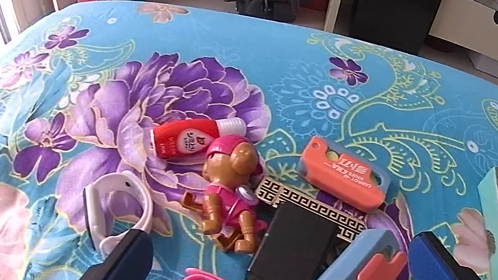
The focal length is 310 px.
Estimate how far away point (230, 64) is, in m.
0.313
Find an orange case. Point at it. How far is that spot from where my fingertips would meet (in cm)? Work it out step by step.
Where the fingertips would meet: at (278, 221), depth ≈ 13.1 cm
Orange case: at (343, 175), depth ≈ 21.8 cm
Ahead = object depth − fingertip depth = 21.8 − 13.1 = 8.7 cm
Right of the fingertips ≈ 4.7 cm
Down from the fingertips ≈ -1.1 cm
Total distance = √(ahead² + right² + down²) = √(8.7² + 4.7² + (-1.1)²) = 9.9 cm
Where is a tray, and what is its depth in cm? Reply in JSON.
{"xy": [491, 220], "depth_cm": 20.8}
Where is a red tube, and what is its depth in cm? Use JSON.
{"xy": [188, 137], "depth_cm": 22.6}
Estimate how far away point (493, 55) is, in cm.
112.9
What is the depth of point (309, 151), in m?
0.226
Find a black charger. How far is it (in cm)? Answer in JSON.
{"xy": [293, 252], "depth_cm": 16.9}
